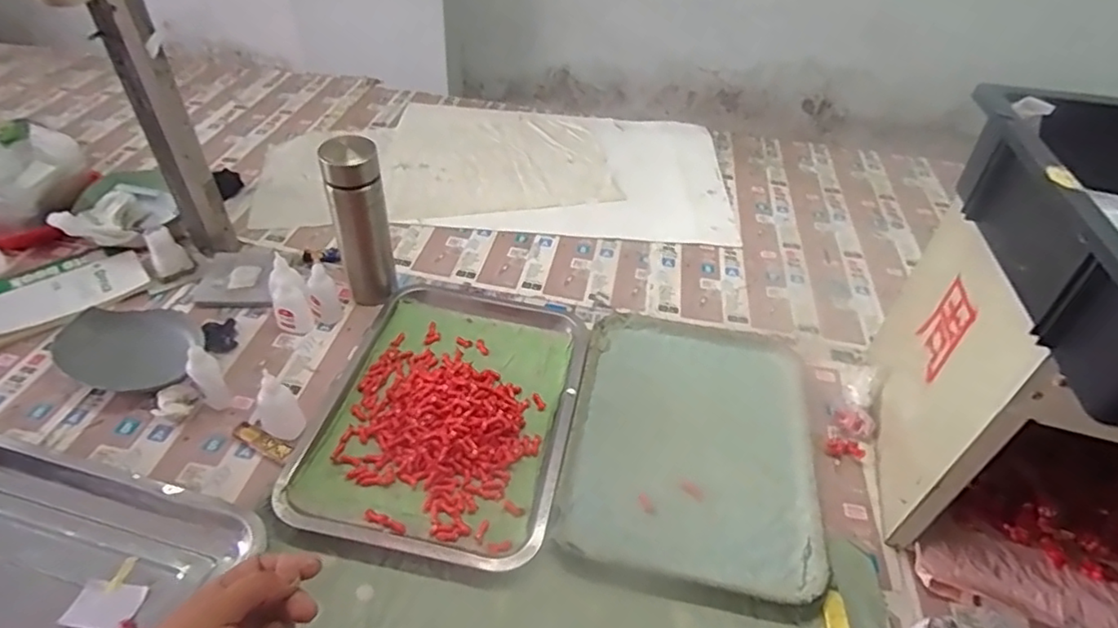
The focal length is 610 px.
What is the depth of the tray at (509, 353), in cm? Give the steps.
Endpoints: (277, 478), (544, 539)
Real span ≈ 30.5 cm
Span in the image = √((544 - 277)² + (539 - 478)²) = 274 px
Distance = focal length × real span / span in the image = 610 × 30.5 / 274 = 67.9 cm
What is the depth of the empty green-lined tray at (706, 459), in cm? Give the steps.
Endpoints: (691, 325), (691, 582)
Real span ≈ 29.0 cm
Span in the image = 582 - 325 = 257 px
Distance = focal length × real span / span in the image = 610 × 29.0 / 257 = 68.8 cm
